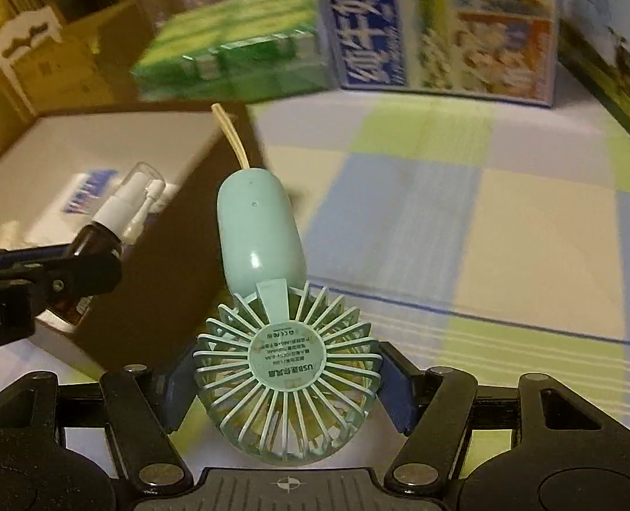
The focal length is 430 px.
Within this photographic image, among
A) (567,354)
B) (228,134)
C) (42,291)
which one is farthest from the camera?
(228,134)

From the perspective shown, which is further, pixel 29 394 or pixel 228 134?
pixel 228 134

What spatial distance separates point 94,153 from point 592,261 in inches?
22.73

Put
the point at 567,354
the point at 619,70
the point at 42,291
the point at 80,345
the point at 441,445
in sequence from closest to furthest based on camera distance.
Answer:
the point at 441,445, the point at 42,291, the point at 80,345, the point at 567,354, the point at 619,70

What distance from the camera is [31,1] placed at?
1259 millimetres

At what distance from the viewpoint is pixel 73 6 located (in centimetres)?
146.2

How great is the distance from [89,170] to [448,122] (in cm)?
47.9

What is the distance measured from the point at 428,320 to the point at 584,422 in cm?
26.0

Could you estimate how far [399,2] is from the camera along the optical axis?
1.414 feet

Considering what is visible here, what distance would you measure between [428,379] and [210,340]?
0.215 ft

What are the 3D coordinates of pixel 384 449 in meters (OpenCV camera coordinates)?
(0.042, 0.116, 0.239)

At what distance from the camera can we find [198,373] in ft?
0.388

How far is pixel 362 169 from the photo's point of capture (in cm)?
45.2

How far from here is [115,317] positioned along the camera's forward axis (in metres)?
0.260

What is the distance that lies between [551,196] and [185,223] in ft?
1.102

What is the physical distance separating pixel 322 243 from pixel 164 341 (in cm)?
16.6

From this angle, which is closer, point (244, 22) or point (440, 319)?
point (440, 319)

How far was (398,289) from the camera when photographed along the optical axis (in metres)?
0.350

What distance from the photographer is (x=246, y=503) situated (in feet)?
0.172

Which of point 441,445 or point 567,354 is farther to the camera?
point 567,354

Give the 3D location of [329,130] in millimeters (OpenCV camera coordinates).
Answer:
(18, -151, 510)

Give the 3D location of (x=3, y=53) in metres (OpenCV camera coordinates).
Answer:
(-1.045, -0.685, 1.071)

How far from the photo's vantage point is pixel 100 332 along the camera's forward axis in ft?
0.815
